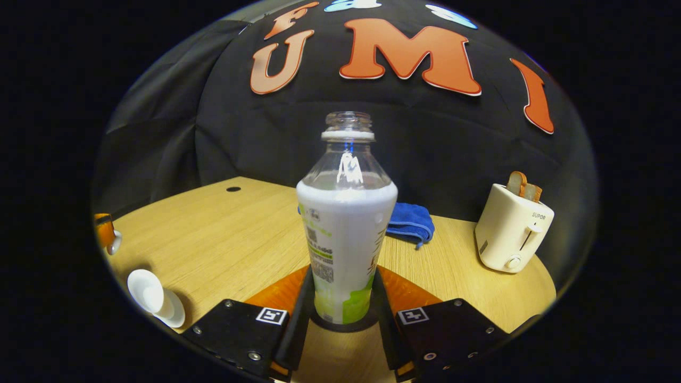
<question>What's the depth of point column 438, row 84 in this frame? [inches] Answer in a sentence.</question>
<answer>The distance from the camera to point column 438, row 84 is 10.4 inches.</answer>
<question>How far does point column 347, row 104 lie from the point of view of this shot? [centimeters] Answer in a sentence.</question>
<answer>Along the camera's viewing axis, point column 347, row 104 is 37.1 centimeters out.</answer>
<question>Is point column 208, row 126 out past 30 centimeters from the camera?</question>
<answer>yes</answer>
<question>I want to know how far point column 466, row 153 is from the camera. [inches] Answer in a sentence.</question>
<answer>Point column 466, row 153 lies at roughly 12.3 inches from the camera.</answer>
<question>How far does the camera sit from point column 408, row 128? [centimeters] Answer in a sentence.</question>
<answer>Relative to the camera, point column 408, row 128 sits at a depth of 34.3 centimeters.</answer>
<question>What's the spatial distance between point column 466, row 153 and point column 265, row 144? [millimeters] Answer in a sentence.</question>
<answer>As the crow flies, point column 466, row 153 to point column 265, row 144 is 571 millimeters.</answer>
